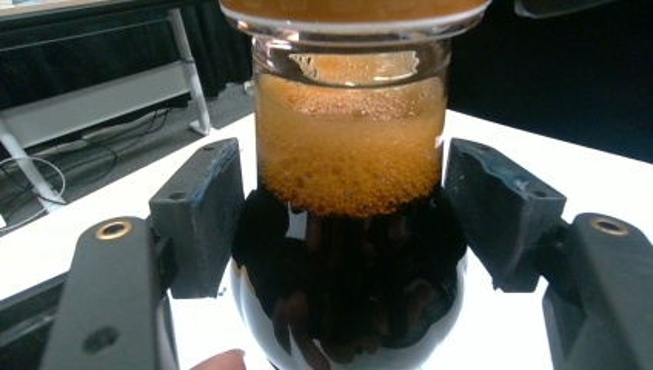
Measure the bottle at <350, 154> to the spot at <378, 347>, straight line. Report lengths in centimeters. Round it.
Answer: approx. 5 cm
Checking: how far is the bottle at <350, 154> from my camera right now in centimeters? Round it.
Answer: approx. 8 cm
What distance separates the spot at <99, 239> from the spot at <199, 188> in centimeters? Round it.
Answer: approx. 2 cm
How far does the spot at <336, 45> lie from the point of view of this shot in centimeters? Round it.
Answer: approx. 7 cm
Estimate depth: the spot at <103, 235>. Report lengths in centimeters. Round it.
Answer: approx. 7 cm
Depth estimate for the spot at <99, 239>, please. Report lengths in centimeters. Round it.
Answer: approx. 7 cm
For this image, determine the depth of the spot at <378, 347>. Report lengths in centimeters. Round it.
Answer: approx. 9 cm
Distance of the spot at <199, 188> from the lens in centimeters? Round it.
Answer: approx. 8 cm
